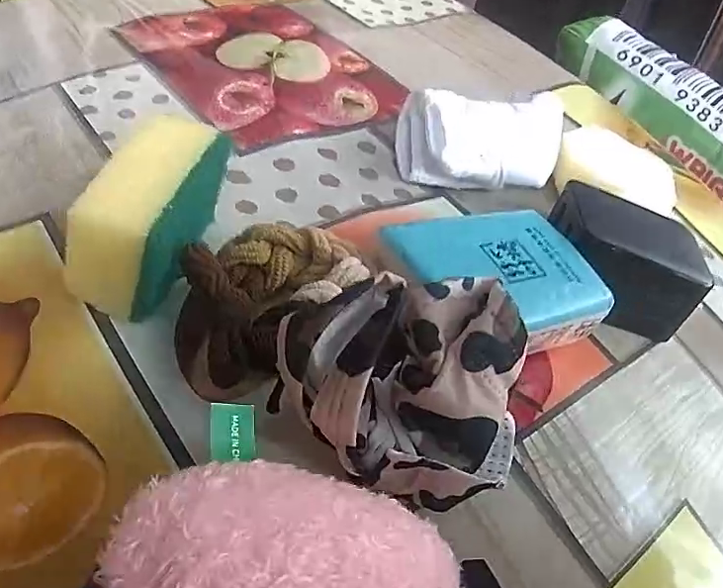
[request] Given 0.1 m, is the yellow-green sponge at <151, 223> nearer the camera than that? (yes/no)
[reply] no
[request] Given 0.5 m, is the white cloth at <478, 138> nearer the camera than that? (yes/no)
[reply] yes
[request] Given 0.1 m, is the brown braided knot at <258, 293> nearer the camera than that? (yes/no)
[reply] no
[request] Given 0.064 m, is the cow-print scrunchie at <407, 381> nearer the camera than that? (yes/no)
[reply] no
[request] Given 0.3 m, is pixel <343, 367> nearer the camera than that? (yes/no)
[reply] yes
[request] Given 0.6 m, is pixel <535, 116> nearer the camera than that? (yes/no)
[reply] yes
